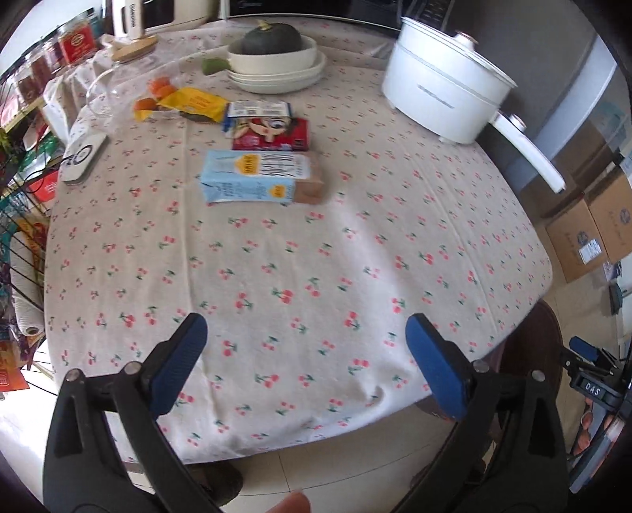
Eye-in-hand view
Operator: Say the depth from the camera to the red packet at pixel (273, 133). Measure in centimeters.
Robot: 23.5cm
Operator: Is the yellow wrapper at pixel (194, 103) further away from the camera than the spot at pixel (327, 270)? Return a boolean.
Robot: true
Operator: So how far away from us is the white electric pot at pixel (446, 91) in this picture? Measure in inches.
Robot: 10.4in
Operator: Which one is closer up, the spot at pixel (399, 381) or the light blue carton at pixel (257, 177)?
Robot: the spot at pixel (399, 381)
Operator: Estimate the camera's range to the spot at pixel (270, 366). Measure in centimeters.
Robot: 18.1cm
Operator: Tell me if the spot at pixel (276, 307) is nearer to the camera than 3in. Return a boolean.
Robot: false
